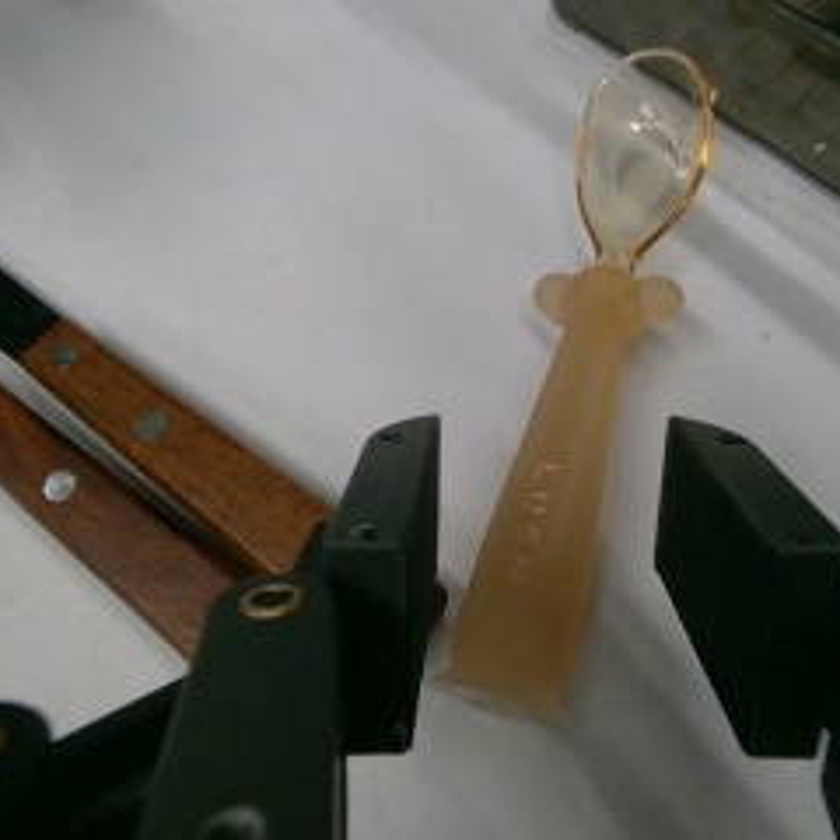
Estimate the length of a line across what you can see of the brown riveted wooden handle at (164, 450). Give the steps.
Real span ≈ 1.3 cm
Edge pixels: (148, 474), (193, 411)
Apparent span = √((193 − 148)² + (474 − 411)²) = 77 px
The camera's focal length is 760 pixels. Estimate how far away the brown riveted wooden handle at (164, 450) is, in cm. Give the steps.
Depth = focal length × real span / apparent span = 760 × 1.3 / 77 = 12.8 cm
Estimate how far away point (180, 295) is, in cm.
16.2
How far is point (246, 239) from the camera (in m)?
0.17
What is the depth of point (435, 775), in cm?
11.4
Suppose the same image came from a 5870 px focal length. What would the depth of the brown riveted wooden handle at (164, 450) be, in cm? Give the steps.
Depth = focal length × real span / apparent span = 5870 × 1.3 / 77 = 99.1 cm
